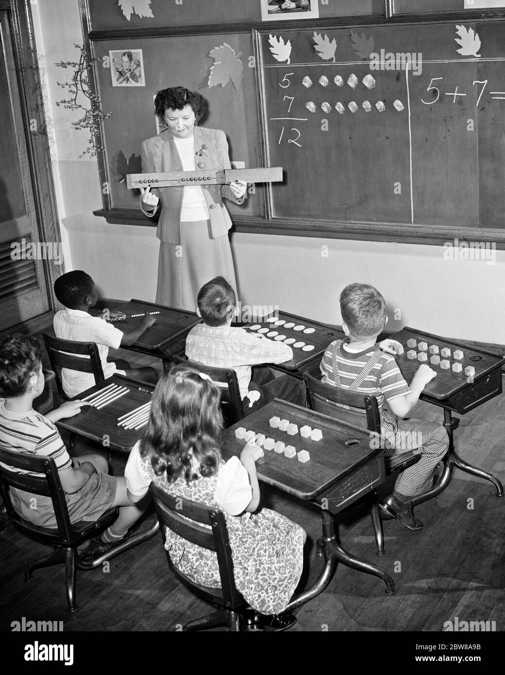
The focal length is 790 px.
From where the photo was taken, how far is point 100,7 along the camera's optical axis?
18.7 ft

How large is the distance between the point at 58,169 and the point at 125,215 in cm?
74

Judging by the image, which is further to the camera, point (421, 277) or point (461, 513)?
point (421, 277)

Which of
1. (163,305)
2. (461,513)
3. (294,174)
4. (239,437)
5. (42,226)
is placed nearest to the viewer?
(239,437)

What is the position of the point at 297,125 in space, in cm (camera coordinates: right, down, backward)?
(29, -139, -514)

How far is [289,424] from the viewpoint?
2.91 metres

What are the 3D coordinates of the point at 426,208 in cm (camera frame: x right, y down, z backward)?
(107, -80, -485)

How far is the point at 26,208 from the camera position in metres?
6.20

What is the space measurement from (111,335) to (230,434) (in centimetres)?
112

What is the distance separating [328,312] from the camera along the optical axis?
5535 millimetres

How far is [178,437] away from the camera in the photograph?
2383 mm

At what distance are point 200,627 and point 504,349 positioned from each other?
285cm

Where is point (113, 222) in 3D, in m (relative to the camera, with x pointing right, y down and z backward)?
(-1.12, -0.92, -6.31)

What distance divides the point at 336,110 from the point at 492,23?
1.07 meters

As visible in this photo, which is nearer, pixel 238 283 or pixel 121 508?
pixel 121 508

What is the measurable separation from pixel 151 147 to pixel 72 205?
1.70m

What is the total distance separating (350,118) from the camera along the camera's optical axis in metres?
4.92

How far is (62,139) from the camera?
6.25 m

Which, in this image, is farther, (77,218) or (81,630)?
(77,218)

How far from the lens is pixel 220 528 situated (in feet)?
7.52

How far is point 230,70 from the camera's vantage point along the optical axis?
207 inches

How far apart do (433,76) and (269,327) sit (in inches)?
72.7

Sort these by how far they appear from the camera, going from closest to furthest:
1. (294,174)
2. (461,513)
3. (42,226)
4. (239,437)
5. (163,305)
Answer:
(239,437) < (461,513) < (163,305) < (294,174) < (42,226)
